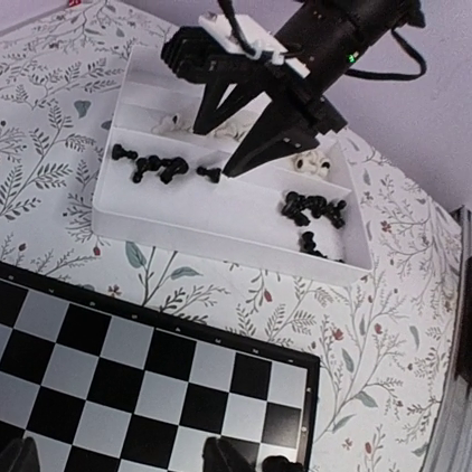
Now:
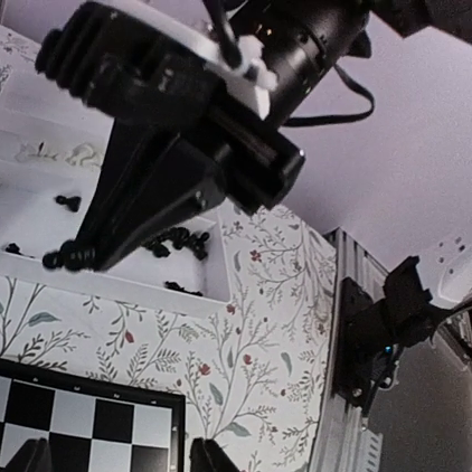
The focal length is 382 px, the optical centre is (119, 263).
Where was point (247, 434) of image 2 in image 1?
[374, 405]
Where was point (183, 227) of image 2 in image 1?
[320, 196]
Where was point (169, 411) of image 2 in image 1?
[305, 371]
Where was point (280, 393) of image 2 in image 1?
[407, 367]
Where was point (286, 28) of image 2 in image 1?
moved
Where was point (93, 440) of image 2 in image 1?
[230, 393]
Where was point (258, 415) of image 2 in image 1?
[386, 387]
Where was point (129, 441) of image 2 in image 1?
[264, 398]
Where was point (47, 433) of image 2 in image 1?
[186, 383]
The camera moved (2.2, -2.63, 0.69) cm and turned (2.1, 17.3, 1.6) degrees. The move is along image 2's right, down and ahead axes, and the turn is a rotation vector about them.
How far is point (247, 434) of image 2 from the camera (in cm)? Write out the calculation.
In image 1: (374, 405)
Lens distortion: too large to triangulate
Estimated depth ≈ 32.1 cm
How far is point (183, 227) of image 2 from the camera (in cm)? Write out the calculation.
In image 1: (320, 196)
Lens distortion: too large to triangulate
Estimated depth ≈ 40.9 cm
